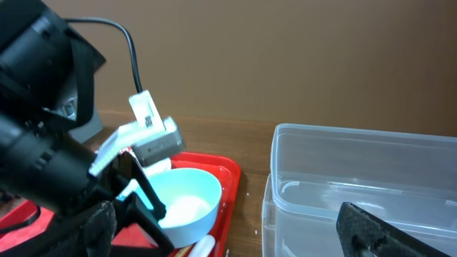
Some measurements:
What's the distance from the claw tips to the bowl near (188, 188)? That's about 275 mm.
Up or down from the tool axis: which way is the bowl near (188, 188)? It's down.
